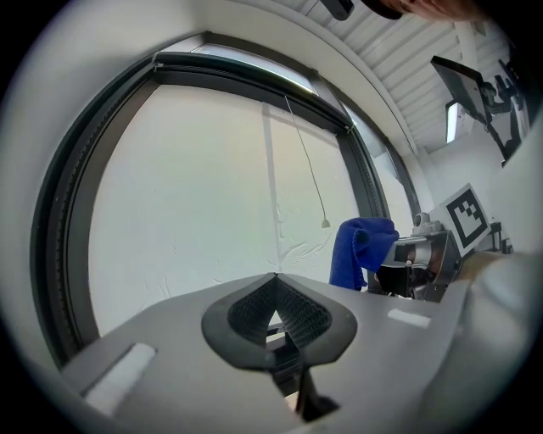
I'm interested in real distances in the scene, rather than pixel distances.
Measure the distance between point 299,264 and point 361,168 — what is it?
0.48 metres

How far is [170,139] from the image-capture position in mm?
227

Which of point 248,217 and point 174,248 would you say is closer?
point 174,248

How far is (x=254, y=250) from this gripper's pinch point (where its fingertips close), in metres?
0.15

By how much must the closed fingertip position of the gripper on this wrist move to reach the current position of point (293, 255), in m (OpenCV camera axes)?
(0.042, 0.045, 0.174)

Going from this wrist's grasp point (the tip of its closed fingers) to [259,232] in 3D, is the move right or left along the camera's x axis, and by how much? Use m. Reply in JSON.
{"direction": "left", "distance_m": 0.035}

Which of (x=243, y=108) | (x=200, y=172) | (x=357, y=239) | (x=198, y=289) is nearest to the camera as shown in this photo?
(x=357, y=239)

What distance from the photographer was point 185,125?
0.25 metres

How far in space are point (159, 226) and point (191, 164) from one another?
0.461 ft

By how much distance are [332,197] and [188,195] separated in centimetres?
41.0

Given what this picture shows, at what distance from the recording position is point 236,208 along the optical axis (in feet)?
0.84

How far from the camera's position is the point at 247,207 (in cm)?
26.7

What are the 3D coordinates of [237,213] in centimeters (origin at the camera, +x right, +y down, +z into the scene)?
(-7.0, 0.1, 25.5)

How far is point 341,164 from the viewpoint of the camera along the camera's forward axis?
20.18 inches

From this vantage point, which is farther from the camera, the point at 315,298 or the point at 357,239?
the point at 357,239

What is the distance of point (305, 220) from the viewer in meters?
0.33

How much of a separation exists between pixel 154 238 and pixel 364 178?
67.3 cm

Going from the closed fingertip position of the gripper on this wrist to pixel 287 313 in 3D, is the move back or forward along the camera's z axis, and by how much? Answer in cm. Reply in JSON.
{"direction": "back", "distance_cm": 2.5}

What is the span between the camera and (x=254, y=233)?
0.846 feet

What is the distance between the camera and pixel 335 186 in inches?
17.25

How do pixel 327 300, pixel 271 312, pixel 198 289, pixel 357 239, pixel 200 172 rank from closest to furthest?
1. pixel 327 300
2. pixel 271 312
3. pixel 357 239
4. pixel 198 289
5. pixel 200 172

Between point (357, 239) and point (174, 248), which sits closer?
point (357, 239)

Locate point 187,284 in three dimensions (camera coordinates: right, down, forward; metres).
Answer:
(-0.144, 0.122, 0.178)

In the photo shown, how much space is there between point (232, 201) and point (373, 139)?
2043 millimetres

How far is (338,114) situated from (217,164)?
1.875 ft

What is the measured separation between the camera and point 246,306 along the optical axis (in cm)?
6.8

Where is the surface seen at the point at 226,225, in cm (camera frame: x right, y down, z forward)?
(-8.9, 2.4, 23.8)
